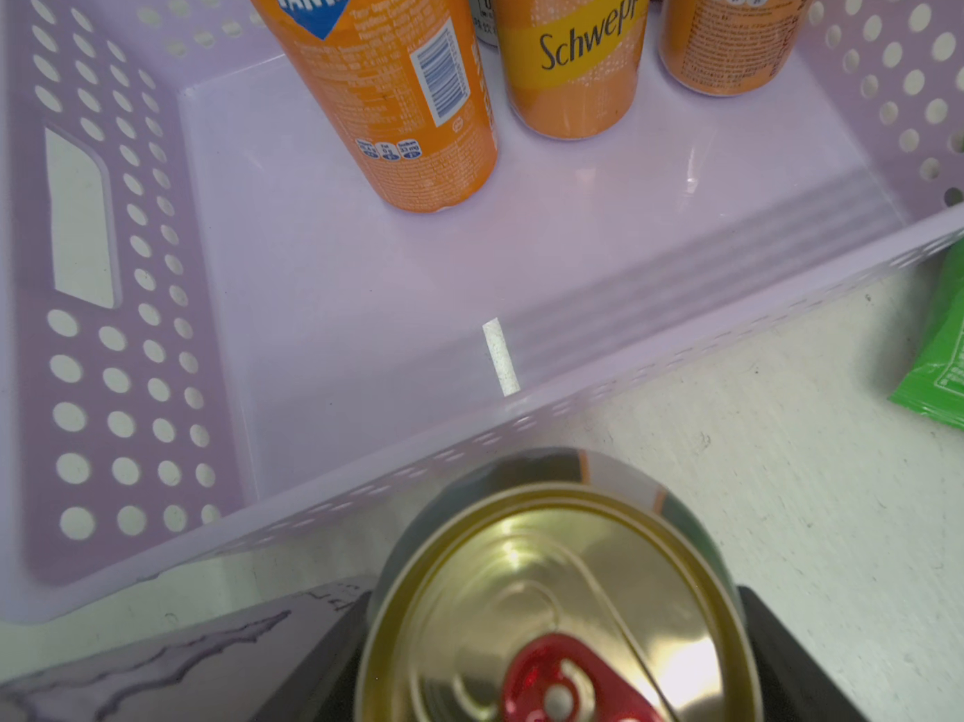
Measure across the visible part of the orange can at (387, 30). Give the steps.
True size ≈ 5.9 cm
Endpoints: (290, 60), (467, 6)
Size in pixels = √((467 - 290)² + (60 - 6)²) = 185 px
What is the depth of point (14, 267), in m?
0.139
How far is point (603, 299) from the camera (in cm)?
21.0
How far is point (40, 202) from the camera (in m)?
0.153
